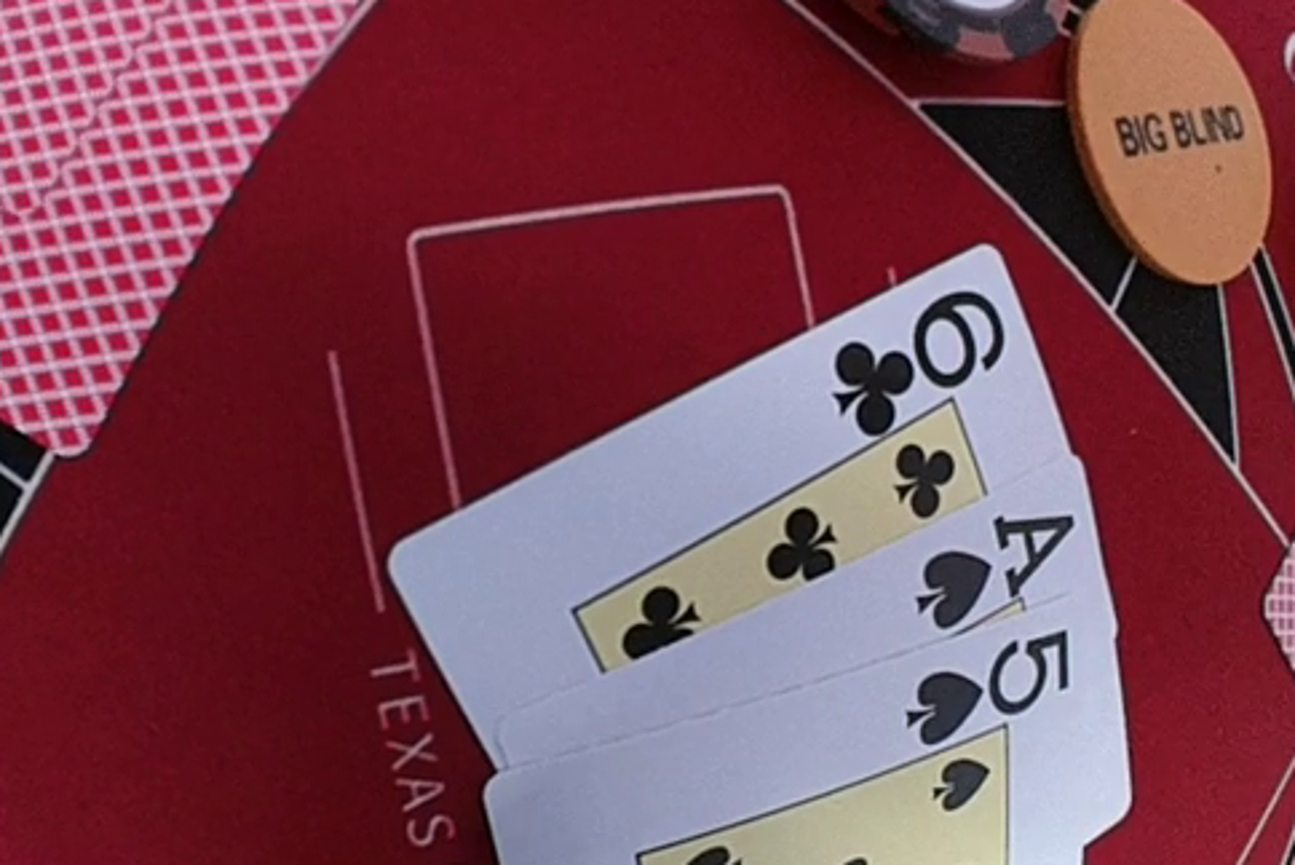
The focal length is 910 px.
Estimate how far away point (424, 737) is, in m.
0.101
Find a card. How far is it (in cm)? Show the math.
Position in the image: (886, 419)
Edges: (685, 397), (788, 591)
Size in pixels = √((788 - 685)² + (591 - 397)²) = 220 px
Actual size ≈ 2.6 cm
Depth = focal length · actual size / size in pixels = 910 · 2.6 / 220 = 10.8 cm
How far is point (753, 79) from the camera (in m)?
0.100
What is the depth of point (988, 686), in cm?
11.3
